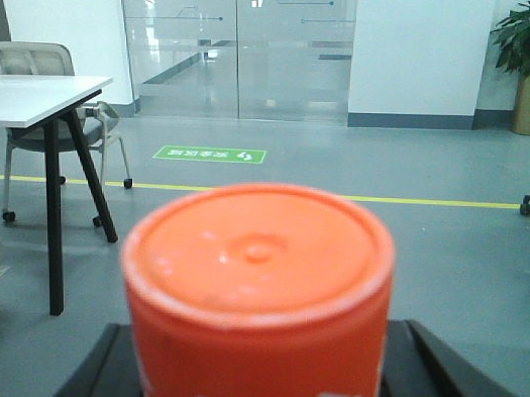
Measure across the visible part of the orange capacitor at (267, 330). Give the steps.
Physical span ≈ 4.0 cm
Endpoints: (132, 330), (387, 330)
Apparent span = 387 - 132 = 255 px
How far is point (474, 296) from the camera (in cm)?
186.3
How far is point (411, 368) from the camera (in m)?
0.090
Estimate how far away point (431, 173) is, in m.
3.017
